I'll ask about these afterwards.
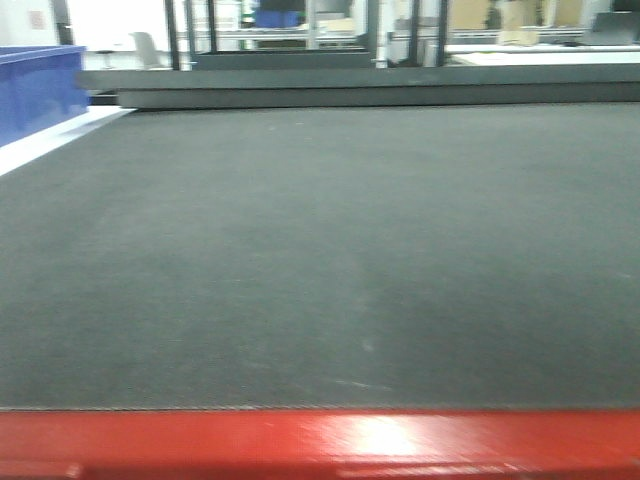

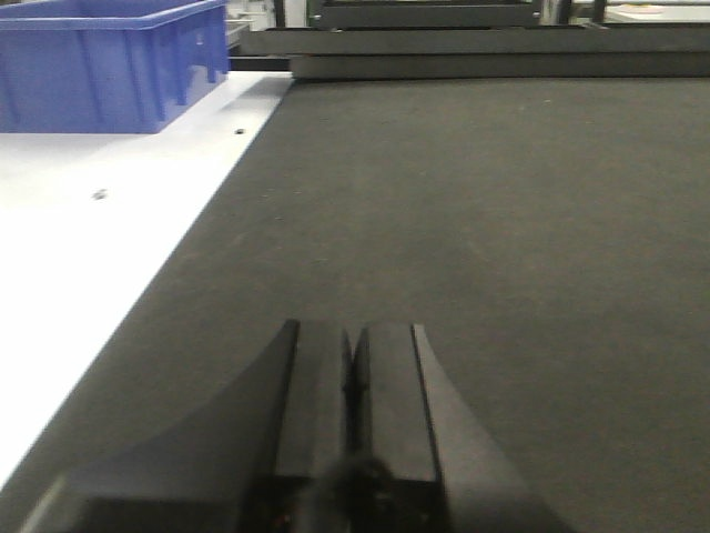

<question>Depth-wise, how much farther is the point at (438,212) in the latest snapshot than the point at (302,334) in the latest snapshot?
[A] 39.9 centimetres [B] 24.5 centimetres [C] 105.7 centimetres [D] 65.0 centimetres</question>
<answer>A</answer>
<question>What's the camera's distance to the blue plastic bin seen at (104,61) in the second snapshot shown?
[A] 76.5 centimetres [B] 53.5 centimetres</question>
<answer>A</answer>
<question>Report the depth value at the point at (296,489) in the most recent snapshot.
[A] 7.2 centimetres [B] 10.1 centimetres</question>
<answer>A</answer>
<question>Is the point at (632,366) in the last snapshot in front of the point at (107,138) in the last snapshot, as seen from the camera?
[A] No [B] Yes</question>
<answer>B</answer>
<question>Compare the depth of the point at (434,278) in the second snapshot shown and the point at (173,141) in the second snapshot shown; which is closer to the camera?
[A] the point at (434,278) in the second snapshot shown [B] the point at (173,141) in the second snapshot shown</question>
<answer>A</answer>
